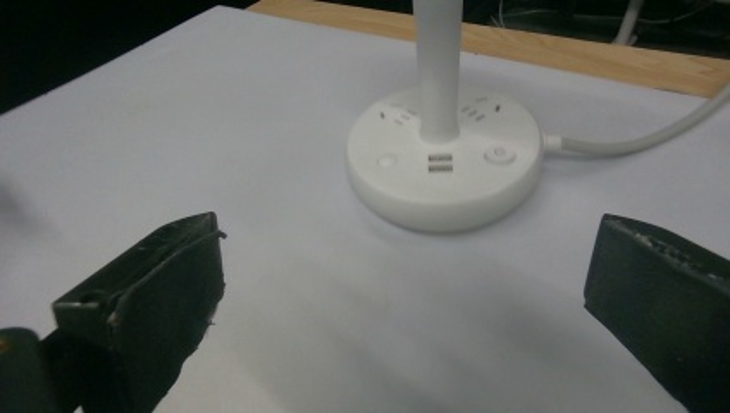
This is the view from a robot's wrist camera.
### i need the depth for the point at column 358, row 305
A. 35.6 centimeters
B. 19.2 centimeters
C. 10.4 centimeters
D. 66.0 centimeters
B. 19.2 centimeters

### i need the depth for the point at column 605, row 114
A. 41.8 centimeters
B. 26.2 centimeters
B. 26.2 centimeters

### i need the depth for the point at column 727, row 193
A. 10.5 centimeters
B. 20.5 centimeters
B. 20.5 centimeters

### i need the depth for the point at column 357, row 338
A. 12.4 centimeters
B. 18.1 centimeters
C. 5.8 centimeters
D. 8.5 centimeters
B. 18.1 centimeters

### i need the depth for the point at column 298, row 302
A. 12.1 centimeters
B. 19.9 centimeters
B. 19.9 centimeters

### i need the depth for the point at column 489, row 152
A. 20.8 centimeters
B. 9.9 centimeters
A. 20.8 centimeters

